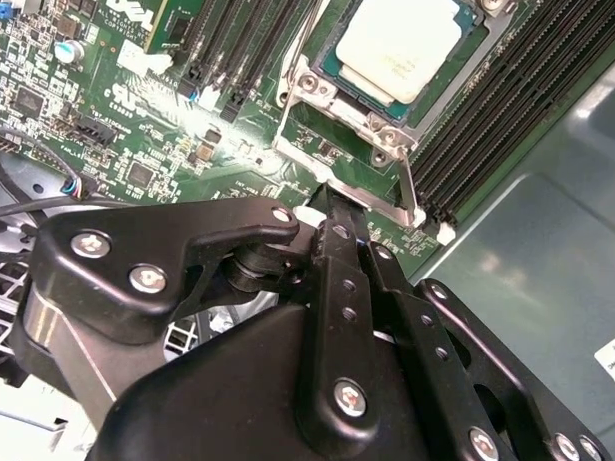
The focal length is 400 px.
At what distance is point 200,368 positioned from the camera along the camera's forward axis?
62 millimetres

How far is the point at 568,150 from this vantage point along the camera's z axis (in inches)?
7.16

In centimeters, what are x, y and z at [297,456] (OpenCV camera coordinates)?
(-0.1, 3.2, 5.6)

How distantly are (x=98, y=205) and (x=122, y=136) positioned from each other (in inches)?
1.54

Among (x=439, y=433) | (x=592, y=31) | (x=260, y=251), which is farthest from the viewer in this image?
(x=592, y=31)

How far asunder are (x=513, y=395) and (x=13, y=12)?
230mm

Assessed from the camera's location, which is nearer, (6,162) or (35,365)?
(35,365)

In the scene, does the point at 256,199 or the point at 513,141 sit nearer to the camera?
the point at 256,199

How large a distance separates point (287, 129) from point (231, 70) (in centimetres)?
3.7

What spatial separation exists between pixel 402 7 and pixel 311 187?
9.3cm

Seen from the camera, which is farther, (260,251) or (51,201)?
(51,201)

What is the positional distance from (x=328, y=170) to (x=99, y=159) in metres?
0.117

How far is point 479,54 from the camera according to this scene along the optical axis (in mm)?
176

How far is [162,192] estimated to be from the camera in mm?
211

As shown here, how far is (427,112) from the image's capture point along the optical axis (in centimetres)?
18.8

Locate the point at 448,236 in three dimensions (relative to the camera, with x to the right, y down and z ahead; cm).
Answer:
(7.3, 0.3, 20.6)

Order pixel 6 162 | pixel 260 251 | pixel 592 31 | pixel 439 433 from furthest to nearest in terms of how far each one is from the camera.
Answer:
pixel 6 162
pixel 592 31
pixel 260 251
pixel 439 433

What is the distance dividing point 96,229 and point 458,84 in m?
0.168

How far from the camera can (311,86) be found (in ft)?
0.584

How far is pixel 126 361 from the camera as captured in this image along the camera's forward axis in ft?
0.213

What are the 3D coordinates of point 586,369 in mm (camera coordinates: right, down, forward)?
(94, 47, 131)

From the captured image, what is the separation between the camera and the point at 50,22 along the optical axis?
0.169m

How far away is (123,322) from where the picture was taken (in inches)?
2.55
